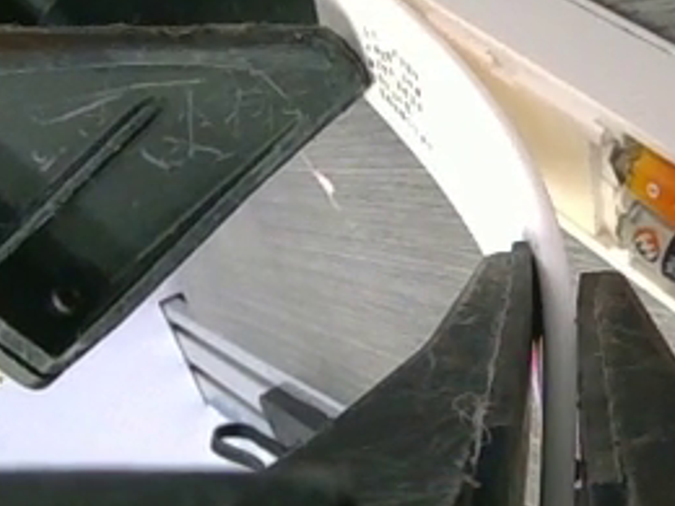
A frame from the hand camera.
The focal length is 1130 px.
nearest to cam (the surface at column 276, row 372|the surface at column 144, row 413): the surface at column 276, row 372
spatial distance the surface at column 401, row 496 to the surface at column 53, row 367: 15.9 cm
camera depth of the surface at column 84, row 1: 25.6 cm
